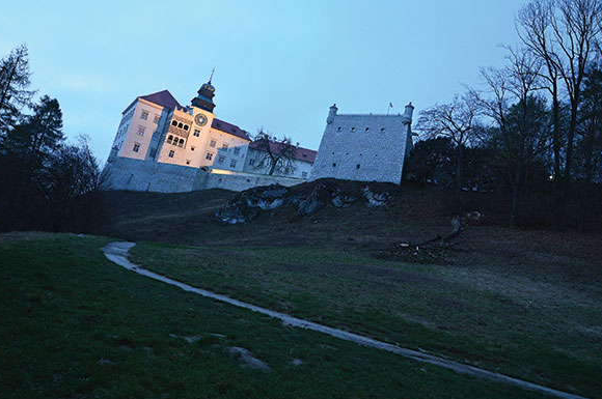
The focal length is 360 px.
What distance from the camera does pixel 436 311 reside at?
51.7 ft

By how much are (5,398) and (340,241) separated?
2928 cm

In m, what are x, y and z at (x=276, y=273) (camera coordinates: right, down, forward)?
(-1.39, 4.23, 20.58)

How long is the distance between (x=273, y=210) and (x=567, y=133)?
110 feet

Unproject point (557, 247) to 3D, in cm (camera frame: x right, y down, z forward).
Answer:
(1976, 366, 2708)

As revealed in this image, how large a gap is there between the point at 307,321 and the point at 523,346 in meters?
7.71

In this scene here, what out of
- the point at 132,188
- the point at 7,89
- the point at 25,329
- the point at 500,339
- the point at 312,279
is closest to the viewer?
the point at 25,329

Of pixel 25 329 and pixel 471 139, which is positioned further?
pixel 471 139

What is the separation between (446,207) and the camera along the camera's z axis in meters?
38.8

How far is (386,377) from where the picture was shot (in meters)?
8.05

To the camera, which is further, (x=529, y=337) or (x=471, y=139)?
(x=471, y=139)

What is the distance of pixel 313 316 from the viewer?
43.0ft

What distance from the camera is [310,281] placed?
19110mm

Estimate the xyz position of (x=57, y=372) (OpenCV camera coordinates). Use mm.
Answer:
(-3704, 2636, 5549)

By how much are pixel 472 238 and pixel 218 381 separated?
96.9ft

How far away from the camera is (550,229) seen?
3193cm

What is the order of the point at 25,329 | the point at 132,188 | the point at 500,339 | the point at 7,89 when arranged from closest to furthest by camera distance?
1. the point at 25,329
2. the point at 500,339
3. the point at 7,89
4. the point at 132,188

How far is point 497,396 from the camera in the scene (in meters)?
8.11

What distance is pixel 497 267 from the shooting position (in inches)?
953

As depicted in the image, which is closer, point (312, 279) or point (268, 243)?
point (312, 279)

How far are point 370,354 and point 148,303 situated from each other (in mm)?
6360

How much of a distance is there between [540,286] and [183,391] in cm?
2184

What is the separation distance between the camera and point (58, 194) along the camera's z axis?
117ft
